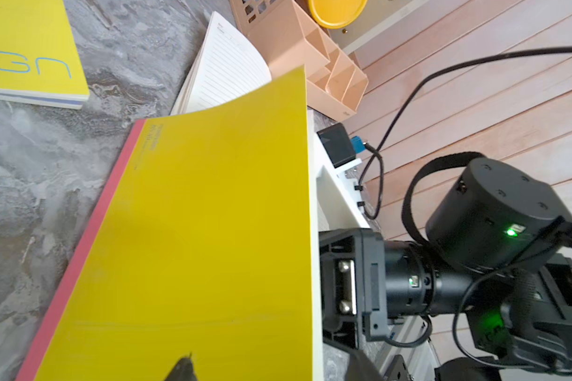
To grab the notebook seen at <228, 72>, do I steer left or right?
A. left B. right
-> A
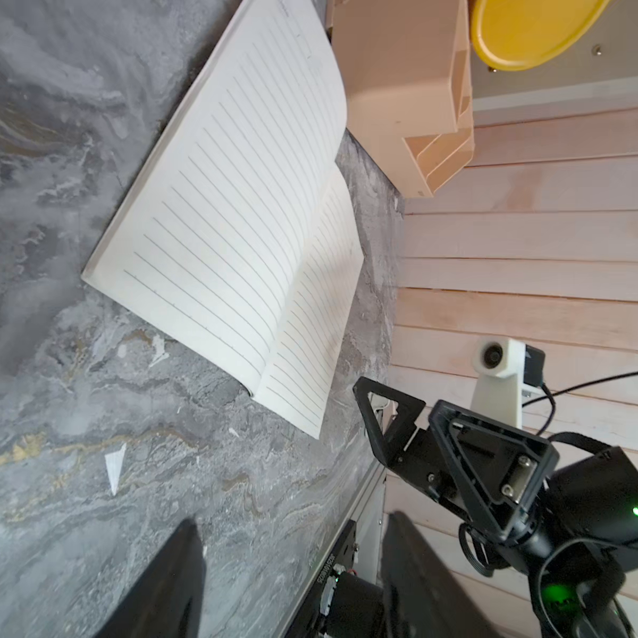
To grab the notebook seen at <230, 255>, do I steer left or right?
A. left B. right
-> A
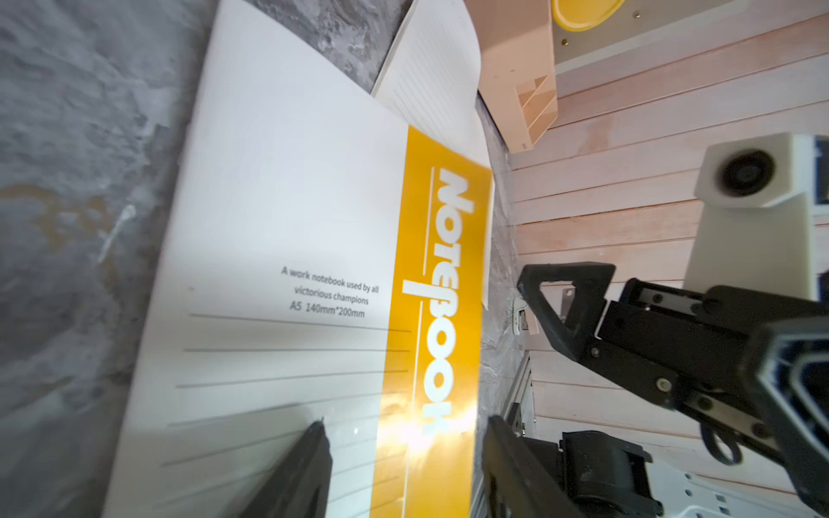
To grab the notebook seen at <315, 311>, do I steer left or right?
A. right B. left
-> B
